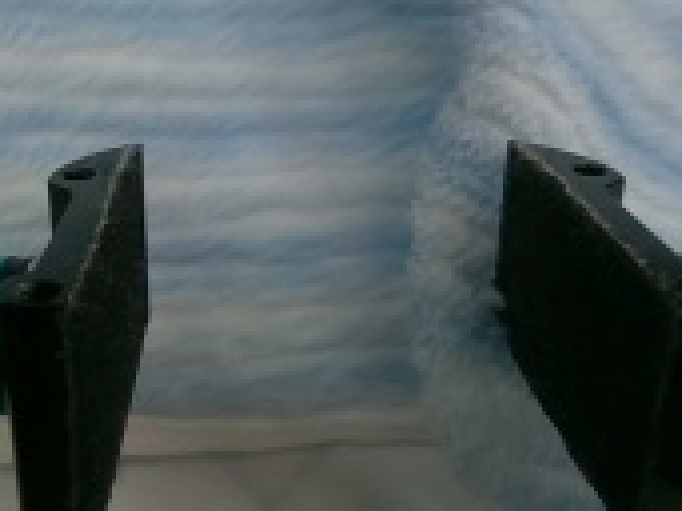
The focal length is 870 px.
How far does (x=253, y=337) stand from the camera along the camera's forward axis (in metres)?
0.118

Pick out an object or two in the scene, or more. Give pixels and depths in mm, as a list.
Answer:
- white hem [249,429]: 110 mm

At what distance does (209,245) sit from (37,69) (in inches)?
1.94

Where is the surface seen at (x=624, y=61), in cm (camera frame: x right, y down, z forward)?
(5.0, -3.5, 16.1)

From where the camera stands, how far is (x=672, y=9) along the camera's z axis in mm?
171

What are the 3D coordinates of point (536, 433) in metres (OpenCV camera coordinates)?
(0.021, 0.019, 0.101)

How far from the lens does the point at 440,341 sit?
110mm

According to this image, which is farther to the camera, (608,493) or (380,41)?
(380,41)

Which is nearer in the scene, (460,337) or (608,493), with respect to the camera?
(608,493)

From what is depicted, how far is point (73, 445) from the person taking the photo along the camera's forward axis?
73 mm

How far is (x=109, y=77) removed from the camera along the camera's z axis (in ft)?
0.494

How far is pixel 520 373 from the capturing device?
10.3 cm

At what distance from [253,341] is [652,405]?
0.055 m

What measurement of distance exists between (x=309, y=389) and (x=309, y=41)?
0.072 metres

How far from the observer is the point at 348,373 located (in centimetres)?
11.3

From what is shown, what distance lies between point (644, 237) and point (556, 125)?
0.057 metres

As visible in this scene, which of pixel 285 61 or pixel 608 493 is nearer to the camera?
pixel 608 493

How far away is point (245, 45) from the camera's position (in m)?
0.157
